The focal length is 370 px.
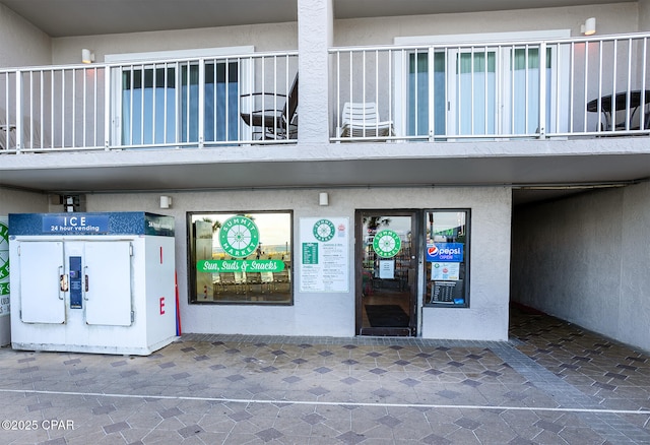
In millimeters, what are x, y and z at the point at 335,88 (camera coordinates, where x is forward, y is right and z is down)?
(6340, 185, -2318)

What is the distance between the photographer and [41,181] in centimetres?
596

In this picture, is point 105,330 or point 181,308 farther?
point 181,308

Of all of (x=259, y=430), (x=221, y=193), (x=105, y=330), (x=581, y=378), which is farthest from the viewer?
(x=221, y=193)

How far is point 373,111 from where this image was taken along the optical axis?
5.86m

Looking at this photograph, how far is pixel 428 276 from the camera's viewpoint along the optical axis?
654cm

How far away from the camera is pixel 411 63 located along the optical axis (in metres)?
6.54

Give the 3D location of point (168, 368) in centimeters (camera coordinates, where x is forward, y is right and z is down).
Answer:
(517, -222, 206)

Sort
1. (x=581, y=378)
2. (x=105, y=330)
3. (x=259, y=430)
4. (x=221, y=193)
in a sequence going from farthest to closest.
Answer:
(x=221, y=193) > (x=105, y=330) > (x=581, y=378) > (x=259, y=430)

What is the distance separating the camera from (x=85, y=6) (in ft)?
20.7

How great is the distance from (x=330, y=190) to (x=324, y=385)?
130 inches

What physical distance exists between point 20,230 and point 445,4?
26.3ft

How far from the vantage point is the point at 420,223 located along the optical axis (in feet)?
21.4

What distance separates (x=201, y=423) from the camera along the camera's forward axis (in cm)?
371

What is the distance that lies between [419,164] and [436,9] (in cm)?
352

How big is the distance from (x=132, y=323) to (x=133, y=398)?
5.44ft

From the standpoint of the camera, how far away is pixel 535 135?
4410 mm

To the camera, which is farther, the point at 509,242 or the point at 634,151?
the point at 509,242

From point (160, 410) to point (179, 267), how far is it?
131 inches

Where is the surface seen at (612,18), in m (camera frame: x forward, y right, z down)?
(6.37, 5.02, -3.55)

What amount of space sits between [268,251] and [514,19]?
6.09 metres

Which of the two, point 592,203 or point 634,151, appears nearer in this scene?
point 634,151

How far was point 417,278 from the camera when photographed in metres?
6.55
